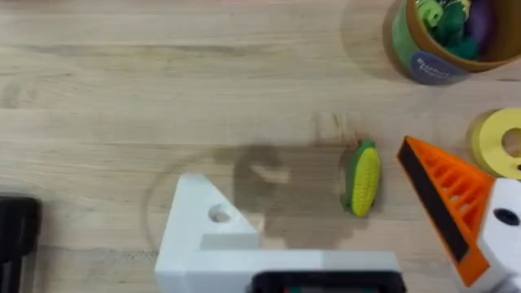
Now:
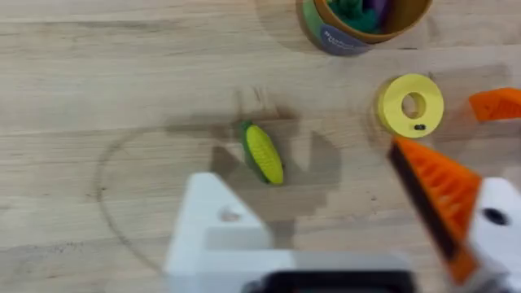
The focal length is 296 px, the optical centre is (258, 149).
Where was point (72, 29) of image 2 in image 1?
[168, 52]
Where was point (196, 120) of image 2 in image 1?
[272, 141]
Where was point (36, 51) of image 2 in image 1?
[135, 70]
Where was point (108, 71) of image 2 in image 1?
[195, 90]
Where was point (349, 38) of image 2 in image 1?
[447, 65]
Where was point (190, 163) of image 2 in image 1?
[262, 184]
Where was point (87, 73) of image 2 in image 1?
[176, 91]
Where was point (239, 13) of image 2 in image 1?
[323, 40]
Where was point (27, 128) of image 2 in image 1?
[119, 137]
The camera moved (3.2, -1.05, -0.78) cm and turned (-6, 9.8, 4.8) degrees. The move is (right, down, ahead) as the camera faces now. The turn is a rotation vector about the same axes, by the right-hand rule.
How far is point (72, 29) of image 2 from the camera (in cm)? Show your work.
Same point in image 1: (168, 52)
Lens distortion: small
Corrected for the turn = (168, 52) rotated by (6, -9.8, -4.8) degrees = (93, 19)
Shift in x = 93 − 72 = 21 px
Pixels from centre = 93 − 258 = -165 px
Depth = (focal length × move right − pixels from centre × move ahead) ÷ shift = (296 × 3.2 − (-165) × (-0.78)) ÷ 21 = (947.2 − 128.7) ÷ 21 = 818.5 ÷ 21 = 39.0 cm
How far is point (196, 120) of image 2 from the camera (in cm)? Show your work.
Same point in image 1: (272, 141)
Lens distortion: small
Corrected for the turn = (272, 141) rotated by (6, -9.8, -4.8) degrees = (219, 111)
Shift in x = 219 − 196 = 23 px
Pixels from centre = 219 − 258 = -39 px
Depth = (focal length × move right − pixels from centre × move ahead) ÷ shift = (296 × 3.2 − (-39) × (-0.78)) ÷ 23 = (947.2 − 30.42) ÷ 23 = 916.78 ÷ 23 = 39.9 cm
